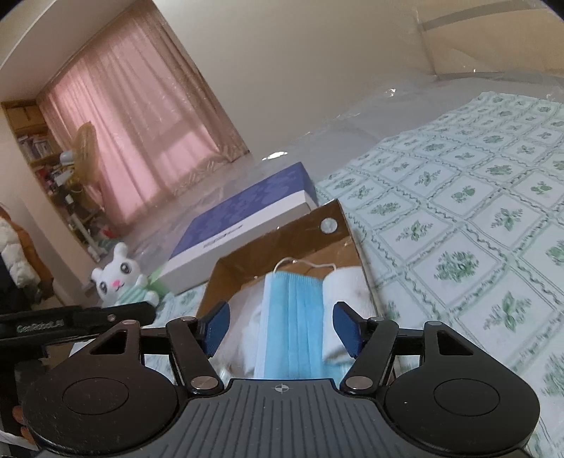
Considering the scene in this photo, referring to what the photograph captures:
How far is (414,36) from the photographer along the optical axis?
1021 millimetres

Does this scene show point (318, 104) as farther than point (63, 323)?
Yes

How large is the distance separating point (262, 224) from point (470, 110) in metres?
0.661

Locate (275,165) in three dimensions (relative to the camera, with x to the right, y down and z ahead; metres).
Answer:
(-0.020, -0.297, 0.974)

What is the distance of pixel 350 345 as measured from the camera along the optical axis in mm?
100

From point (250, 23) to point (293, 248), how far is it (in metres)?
1.226

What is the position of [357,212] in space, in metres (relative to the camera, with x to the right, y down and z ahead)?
(0.127, -0.052, 0.427)

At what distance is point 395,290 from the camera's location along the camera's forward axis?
10.49 inches

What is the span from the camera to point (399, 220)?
0.348 meters

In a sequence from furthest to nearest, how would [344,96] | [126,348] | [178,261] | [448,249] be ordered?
[344,96]
[178,261]
[448,249]
[126,348]

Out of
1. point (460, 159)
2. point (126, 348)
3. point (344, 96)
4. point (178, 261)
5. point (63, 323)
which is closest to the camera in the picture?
point (126, 348)

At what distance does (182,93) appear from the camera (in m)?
1.672

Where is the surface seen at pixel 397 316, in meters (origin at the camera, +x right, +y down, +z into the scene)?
(0.117, 0.073, 0.240)

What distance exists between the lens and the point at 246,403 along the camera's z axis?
0.051m

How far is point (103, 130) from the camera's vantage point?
1.684 m

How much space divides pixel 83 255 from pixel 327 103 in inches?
75.49

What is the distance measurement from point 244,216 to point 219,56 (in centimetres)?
100.3

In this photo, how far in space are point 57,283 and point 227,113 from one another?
152.4 centimetres

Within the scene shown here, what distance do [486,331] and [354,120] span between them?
0.990 meters

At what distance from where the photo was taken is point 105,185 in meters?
1.867

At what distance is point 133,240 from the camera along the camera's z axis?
1.567 m

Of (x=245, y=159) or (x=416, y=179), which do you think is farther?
(x=245, y=159)

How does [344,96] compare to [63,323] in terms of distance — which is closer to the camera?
[63,323]
